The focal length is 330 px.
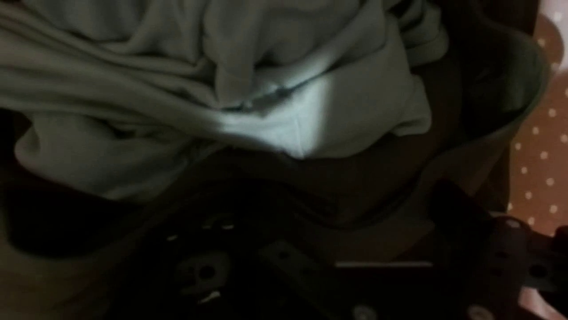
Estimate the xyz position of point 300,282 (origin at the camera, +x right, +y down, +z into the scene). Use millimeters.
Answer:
(3, 30, 80)

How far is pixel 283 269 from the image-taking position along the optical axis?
0.279 ft

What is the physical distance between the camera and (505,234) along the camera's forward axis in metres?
0.106

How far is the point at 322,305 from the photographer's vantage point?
7.2cm

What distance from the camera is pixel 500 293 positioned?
7.4 centimetres

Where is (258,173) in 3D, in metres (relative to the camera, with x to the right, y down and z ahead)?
(-0.012, 0.005, 0.137)

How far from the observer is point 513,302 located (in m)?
0.072

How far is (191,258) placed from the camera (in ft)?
0.320

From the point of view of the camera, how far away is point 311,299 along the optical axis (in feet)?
0.243

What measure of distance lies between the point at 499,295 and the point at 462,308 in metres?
0.010

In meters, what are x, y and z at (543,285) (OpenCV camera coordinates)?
(0.091, 0.044, 0.115)

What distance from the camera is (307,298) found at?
0.248 feet

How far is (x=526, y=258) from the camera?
91 mm
